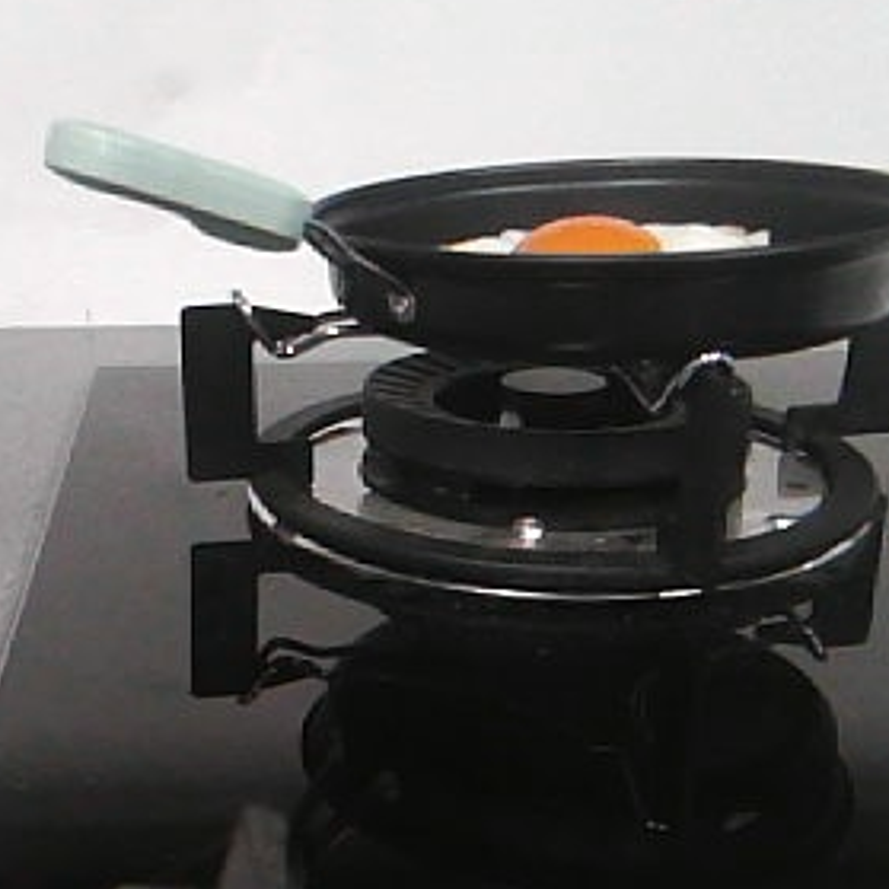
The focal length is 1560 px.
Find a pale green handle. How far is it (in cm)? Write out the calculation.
Pixel: (170, 176)
Edge pixels: (47, 142), (304, 228)
Apparent span = sqrt((304 - 47)^2 + (228 - 142)^2) = 271 px
Physical span: about 6.1 cm
Depth = focal length * physical span / apparent span = 1560 * 6.1 / 271 = 35.1 cm
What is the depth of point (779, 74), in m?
0.674
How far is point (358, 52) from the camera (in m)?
0.669
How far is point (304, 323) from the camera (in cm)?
42.6
